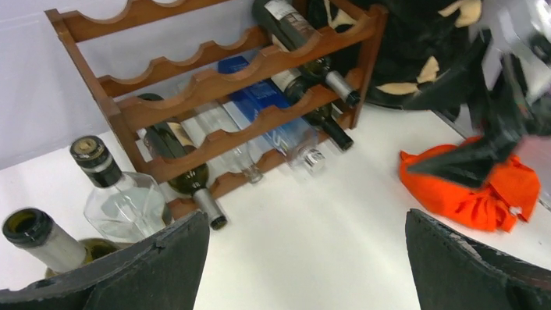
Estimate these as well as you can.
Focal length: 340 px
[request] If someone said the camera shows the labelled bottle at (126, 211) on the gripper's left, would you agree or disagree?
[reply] agree
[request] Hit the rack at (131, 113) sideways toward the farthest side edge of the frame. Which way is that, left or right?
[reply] right
